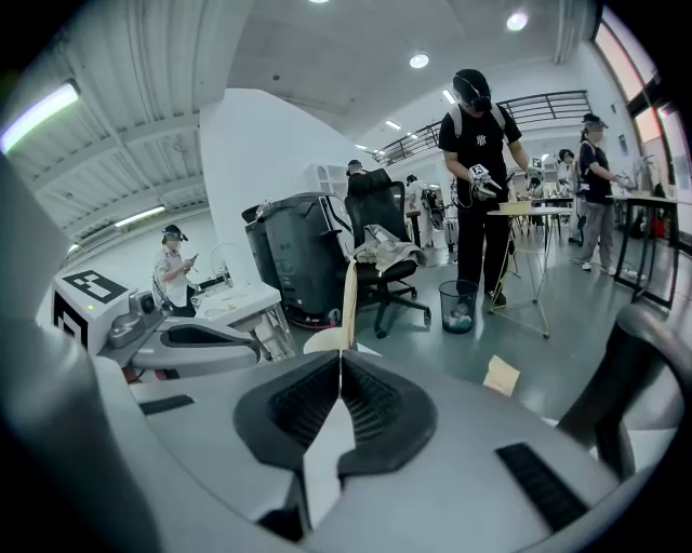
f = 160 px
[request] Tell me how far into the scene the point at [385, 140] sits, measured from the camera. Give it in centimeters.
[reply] 533.4
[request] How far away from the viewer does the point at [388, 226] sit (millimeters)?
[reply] 1218
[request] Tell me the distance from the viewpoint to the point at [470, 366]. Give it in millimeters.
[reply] 612
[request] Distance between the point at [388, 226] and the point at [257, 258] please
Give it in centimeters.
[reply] 132.3
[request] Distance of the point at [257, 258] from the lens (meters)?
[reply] 1.597
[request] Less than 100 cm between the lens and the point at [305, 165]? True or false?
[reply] False
